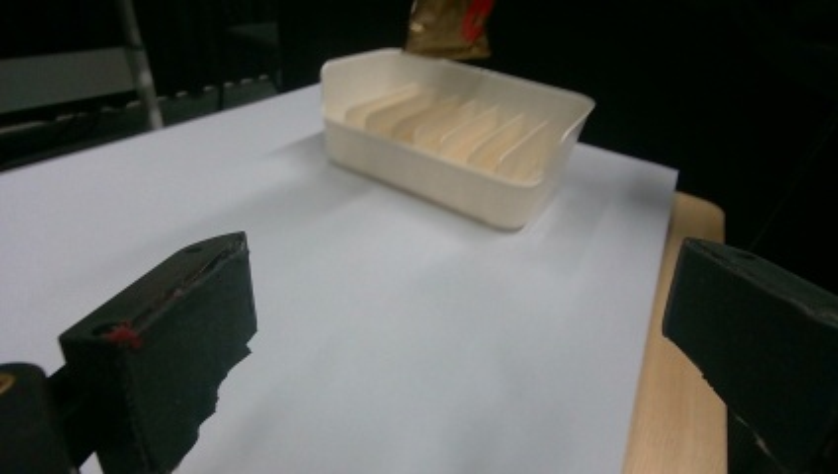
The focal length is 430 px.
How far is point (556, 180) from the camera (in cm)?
42.2
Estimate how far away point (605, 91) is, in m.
0.650
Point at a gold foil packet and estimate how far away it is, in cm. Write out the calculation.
Pixel: (445, 26)
Endpoints: (410, 29), (485, 29)
Size in pixels = 485 - 410 = 75 px
Real size ≈ 5.8 cm
Distance from the camera = focal length × real size / size in pixels = 430 × 5.8 / 75 = 33.3 cm
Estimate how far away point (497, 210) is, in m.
0.356
